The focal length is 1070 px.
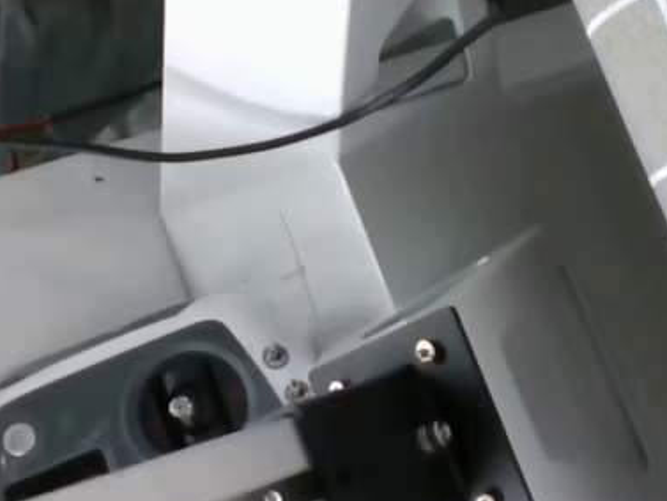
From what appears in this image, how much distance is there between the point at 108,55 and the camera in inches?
48.96

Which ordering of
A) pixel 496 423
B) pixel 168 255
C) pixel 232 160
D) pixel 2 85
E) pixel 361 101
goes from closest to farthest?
pixel 496 423
pixel 361 101
pixel 232 160
pixel 168 255
pixel 2 85

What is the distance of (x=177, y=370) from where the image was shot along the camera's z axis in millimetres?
462

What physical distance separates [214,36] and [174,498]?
0.270m

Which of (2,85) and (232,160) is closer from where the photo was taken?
(232,160)

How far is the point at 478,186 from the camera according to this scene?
54.4 centimetres

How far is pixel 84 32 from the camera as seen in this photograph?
1238 mm

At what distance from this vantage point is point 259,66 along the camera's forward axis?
19.05 inches

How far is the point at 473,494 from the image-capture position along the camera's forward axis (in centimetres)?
33.8

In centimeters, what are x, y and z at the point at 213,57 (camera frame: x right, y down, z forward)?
(-5.4, -8.7, 49.3)

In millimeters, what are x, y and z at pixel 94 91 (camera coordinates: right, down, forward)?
(-266, -177, 1218)

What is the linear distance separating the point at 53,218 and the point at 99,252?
0.106 ft

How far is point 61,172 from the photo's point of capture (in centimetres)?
60.3

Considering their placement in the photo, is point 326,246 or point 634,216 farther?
point 634,216

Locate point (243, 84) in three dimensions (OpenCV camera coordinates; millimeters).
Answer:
(-41, -76, 494)

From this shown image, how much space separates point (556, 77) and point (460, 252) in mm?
140

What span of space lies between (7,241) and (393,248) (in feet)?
0.666

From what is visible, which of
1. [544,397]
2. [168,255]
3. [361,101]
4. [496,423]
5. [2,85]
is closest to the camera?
[496,423]

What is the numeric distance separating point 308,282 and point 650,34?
0.249 metres

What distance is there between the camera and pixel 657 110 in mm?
305

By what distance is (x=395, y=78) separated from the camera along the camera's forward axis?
1.640ft

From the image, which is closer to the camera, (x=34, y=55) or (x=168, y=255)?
(x=168, y=255)

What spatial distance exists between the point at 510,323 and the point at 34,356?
9.98 inches
